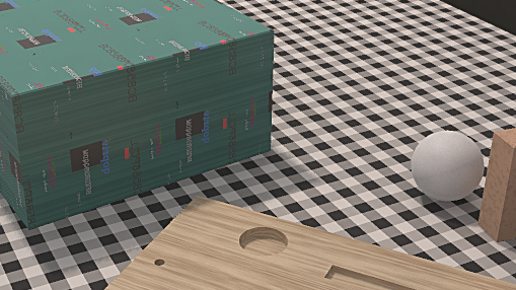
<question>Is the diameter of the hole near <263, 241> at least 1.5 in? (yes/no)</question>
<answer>no</answer>
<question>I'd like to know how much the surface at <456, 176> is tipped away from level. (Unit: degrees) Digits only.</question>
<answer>78</answer>
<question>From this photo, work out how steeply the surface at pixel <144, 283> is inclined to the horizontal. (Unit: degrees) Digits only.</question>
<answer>0</answer>
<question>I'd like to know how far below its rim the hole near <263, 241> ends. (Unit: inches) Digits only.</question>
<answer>0.2</answer>
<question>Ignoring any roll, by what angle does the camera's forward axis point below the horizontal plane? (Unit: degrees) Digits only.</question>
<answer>29</answer>
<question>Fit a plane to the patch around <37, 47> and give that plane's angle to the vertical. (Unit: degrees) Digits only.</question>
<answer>90</answer>
